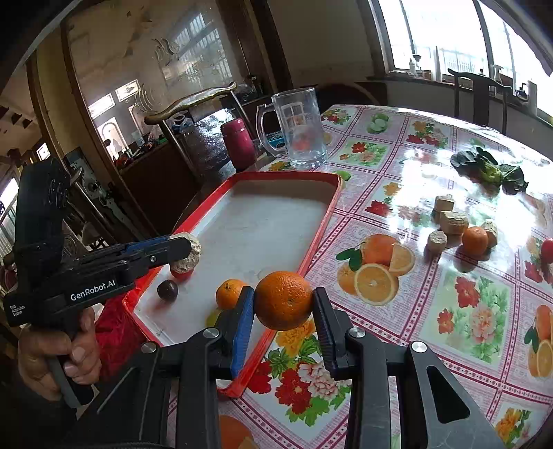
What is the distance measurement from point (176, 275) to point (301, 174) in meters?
0.234

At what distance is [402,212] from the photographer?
9.81 inches

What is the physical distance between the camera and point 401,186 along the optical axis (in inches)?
11.30

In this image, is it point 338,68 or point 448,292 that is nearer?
point 448,292

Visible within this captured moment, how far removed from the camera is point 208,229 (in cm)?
32.6

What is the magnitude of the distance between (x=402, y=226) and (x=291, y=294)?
0.635ft

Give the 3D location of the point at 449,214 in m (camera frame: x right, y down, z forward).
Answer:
(0.197, -0.028, 0.192)

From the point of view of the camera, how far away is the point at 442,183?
10.47 inches

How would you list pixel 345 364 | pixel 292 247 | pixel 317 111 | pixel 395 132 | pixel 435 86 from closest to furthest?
pixel 345 364 → pixel 292 247 → pixel 317 111 → pixel 395 132 → pixel 435 86

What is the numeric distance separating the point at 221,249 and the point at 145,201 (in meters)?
1.045

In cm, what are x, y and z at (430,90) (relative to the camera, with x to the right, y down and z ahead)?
(101.3, -100.6, 91.2)

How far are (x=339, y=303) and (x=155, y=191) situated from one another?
1196 mm

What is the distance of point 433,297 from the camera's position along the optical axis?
16.1cm

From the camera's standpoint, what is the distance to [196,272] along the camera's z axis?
0.863ft

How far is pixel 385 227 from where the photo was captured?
239 millimetres

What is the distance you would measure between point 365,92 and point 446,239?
1644mm

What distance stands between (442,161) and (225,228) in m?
0.411

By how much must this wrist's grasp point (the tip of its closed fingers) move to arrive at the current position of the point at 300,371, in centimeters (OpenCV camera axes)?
(1.4, 7.5, 2.2)

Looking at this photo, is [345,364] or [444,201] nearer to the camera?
[345,364]

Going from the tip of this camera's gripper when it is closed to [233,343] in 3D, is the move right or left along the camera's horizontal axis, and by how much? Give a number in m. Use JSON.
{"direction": "left", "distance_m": 0.020}

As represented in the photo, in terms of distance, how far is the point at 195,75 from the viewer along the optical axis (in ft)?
3.724

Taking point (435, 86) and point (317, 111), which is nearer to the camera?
point (317, 111)

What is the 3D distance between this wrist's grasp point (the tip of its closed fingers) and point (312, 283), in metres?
0.090

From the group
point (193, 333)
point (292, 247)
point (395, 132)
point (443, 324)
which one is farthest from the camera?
point (395, 132)

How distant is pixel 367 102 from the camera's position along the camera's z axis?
1.320m

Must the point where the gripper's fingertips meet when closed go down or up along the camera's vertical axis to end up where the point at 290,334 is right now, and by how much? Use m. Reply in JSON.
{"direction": "down", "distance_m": 0.051}

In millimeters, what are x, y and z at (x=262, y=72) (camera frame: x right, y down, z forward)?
(-149, -1272, 1272)
